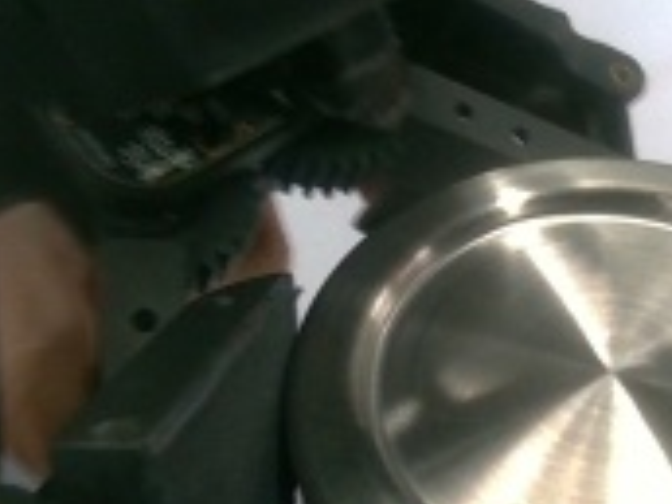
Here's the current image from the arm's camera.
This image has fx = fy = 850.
More than 3.2 cm between the camera and the point at (630,466)? Answer yes or no. Yes.
Where along the depth axis is the point at (345,353), counting from the camera? Use a full sentence. The distance between the lens and the point at (345,353) is 8.6 cm.
Estimate how far from the lens the point at (591,439) is. Use a full sentence. The range from the camera to the point at (591,439) is 7.7 cm.
